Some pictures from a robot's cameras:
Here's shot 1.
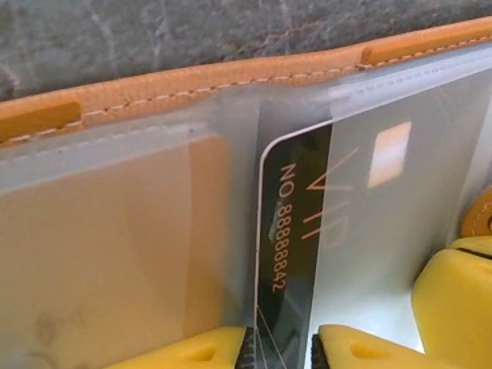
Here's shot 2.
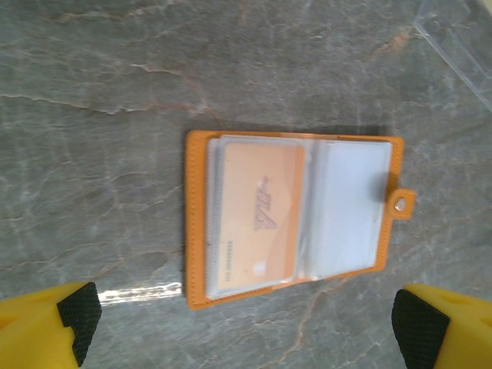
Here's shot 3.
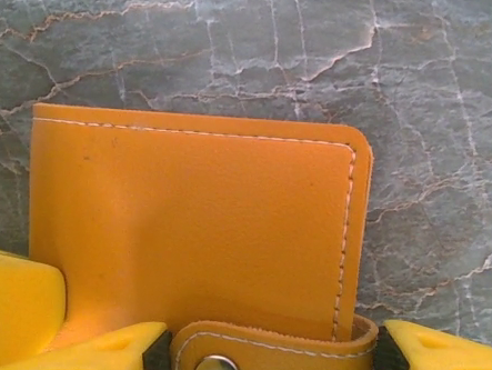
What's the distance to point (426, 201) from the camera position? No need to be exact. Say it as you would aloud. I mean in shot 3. Ninety-seven millimetres.
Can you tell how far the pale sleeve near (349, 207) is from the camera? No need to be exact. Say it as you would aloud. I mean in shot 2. Two hundred eight millimetres.
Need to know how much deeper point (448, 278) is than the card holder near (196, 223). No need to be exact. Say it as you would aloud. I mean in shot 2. One hundred thirty millimetres.
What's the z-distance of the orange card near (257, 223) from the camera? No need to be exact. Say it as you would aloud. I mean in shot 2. One hundred eighty-two millimetres.
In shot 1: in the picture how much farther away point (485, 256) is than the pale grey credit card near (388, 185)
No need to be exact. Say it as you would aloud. Twenty millimetres.
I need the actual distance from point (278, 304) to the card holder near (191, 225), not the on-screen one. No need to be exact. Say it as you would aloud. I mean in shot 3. Twenty-four millimetres.
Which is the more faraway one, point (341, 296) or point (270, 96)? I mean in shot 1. Point (341, 296).
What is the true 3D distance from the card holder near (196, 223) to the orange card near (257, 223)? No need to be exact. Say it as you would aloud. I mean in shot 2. Thirty-seven millimetres.
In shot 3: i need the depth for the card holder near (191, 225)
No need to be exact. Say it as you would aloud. Eighty-nine millimetres.
